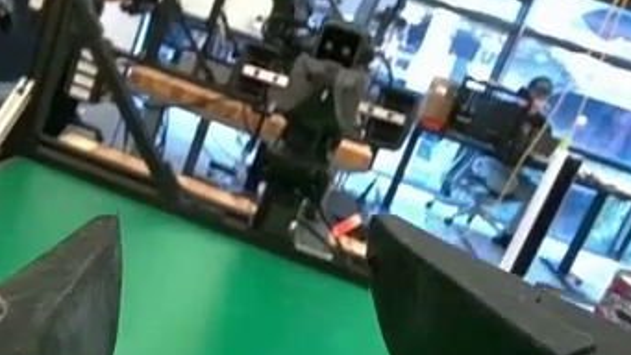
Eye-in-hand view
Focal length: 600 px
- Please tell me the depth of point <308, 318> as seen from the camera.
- Maybe 66.2cm.
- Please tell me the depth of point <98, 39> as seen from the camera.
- Maybe 74.0cm.
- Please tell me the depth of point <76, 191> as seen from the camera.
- Maybe 73.4cm.
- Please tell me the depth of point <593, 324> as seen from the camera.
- Maybe 7.5cm.
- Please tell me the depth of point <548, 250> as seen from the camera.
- Maybe 420.3cm.
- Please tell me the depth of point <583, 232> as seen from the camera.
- Maybe 417.8cm.
